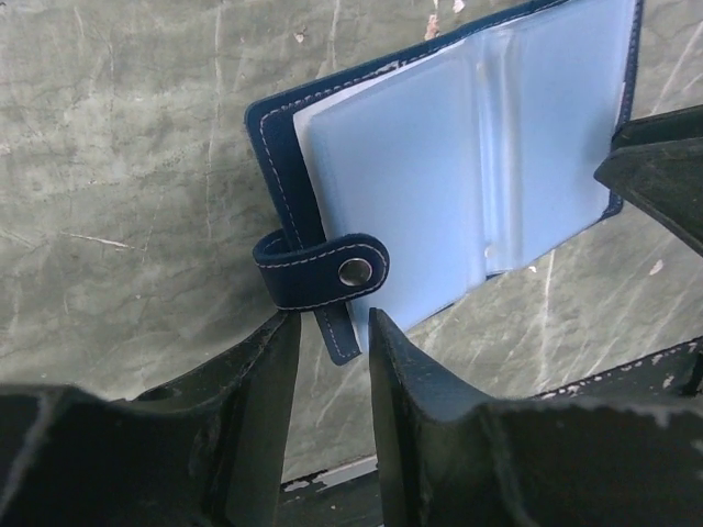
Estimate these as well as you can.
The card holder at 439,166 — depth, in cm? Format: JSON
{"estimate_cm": 13.8}
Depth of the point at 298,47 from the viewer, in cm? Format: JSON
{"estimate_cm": 12.2}
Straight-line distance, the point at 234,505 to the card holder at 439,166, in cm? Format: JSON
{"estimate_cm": 10.9}
